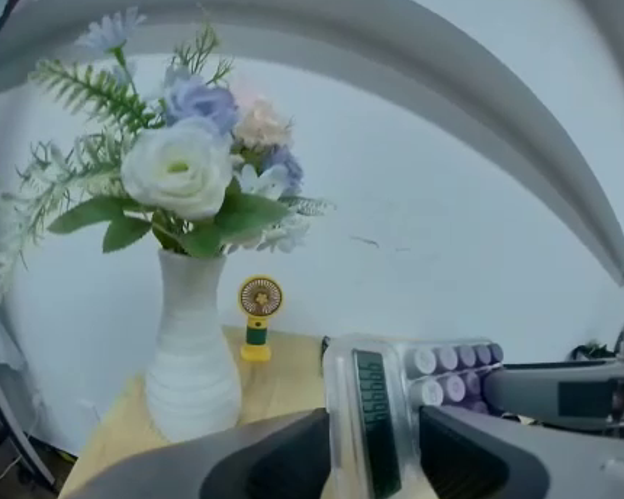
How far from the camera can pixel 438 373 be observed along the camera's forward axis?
0.319 ft

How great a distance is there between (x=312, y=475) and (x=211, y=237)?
131 mm

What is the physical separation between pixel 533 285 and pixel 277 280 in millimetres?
895

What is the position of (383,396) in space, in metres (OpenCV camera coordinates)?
(0.033, 0.073, 0.089)

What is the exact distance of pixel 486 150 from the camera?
1.591ft

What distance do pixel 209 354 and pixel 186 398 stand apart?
0.144 feet

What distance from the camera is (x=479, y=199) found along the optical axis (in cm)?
49.8

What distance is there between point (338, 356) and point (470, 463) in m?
0.07

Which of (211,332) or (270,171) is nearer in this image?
(270,171)

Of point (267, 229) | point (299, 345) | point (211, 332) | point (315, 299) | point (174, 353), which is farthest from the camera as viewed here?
point (315, 299)

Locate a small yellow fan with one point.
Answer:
(260, 315)

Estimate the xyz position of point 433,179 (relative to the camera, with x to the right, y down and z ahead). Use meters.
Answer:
(0.285, -0.185, 0.483)

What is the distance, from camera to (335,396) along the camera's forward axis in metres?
0.09

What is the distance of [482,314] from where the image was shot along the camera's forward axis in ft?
1.76

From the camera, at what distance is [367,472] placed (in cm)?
6.6

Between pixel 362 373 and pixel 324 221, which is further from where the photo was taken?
pixel 324 221

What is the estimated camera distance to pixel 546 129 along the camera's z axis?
387 mm

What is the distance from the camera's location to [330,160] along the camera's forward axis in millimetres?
461
